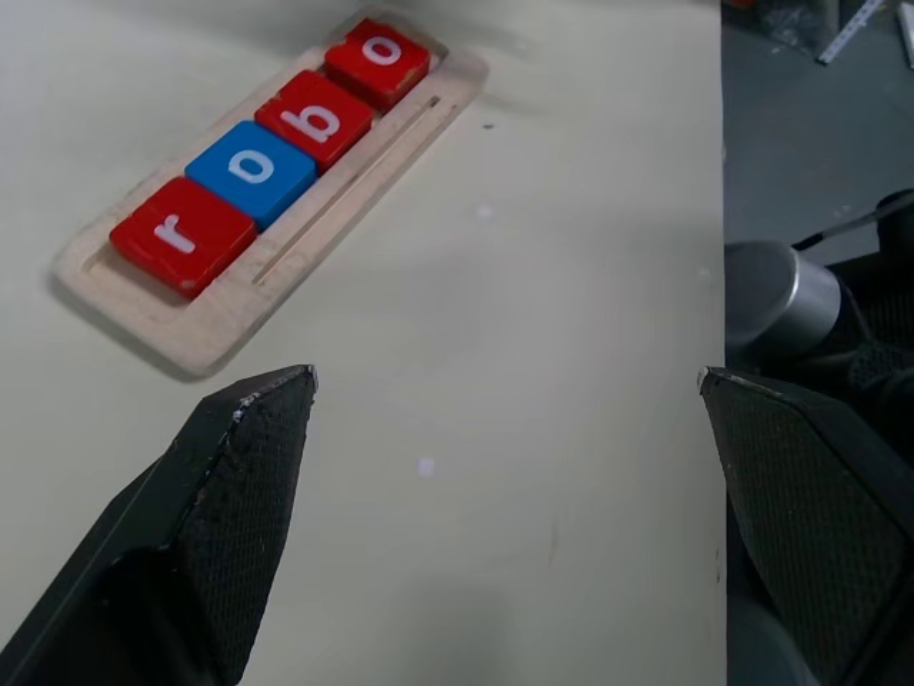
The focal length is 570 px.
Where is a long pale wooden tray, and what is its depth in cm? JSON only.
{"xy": [194, 332], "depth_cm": 16.2}
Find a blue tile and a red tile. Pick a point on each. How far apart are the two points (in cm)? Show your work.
Blue tile: at (249, 167), depth ~ 18.2 cm
Red tile: at (186, 235), depth ~ 16.8 cm
Gap across the image ~ 2.8 cm
Depth gap = 18.2 - 16.8 = 1.4 cm
Distance = sqrt(gap across the image**2 + depth gap**2) = sqrt(2.8**2 + 1.4**2) = 3.1 cm
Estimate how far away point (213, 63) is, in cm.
20.4
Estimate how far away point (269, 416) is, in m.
0.082
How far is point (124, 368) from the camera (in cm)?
15.5
